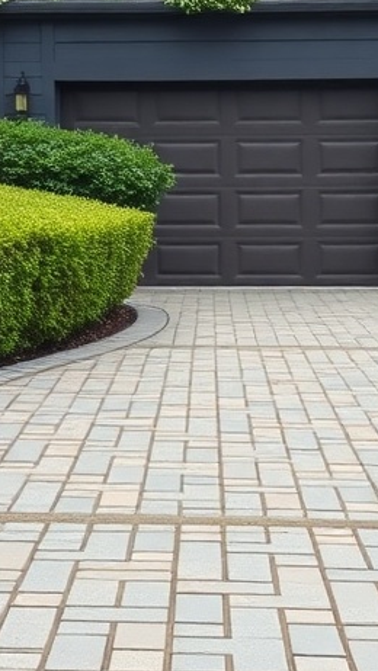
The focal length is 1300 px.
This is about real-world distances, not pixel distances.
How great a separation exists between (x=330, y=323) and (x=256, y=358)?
2.37 metres

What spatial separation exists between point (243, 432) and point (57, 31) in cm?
912

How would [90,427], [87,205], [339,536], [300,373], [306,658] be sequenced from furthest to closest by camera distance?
[87,205]
[300,373]
[90,427]
[339,536]
[306,658]

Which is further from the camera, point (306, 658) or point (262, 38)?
point (262, 38)

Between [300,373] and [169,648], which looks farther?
[300,373]

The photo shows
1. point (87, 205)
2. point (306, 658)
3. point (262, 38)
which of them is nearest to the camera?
point (306, 658)

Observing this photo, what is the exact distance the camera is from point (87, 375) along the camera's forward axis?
345 inches

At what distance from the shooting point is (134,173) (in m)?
13.2

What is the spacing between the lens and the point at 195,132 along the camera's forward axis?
1535cm

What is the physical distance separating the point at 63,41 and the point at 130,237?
451cm

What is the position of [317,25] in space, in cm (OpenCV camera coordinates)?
(146, -352, 1481)

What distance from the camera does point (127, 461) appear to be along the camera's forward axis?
20.7 ft

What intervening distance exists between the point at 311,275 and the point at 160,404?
791cm

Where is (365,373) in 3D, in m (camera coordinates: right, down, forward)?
(1.20, 0.26, 8.90)

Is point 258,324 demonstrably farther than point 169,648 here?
Yes

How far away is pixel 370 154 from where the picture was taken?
15274mm

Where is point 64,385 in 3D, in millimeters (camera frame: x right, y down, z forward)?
(-798, 322, 8363)

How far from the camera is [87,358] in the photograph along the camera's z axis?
375 inches

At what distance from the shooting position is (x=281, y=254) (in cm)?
1540

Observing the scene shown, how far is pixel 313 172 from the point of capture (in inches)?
602

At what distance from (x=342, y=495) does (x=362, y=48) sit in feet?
33.0

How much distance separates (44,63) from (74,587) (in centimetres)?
1141

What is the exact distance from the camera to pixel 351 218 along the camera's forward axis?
15323 millimetres
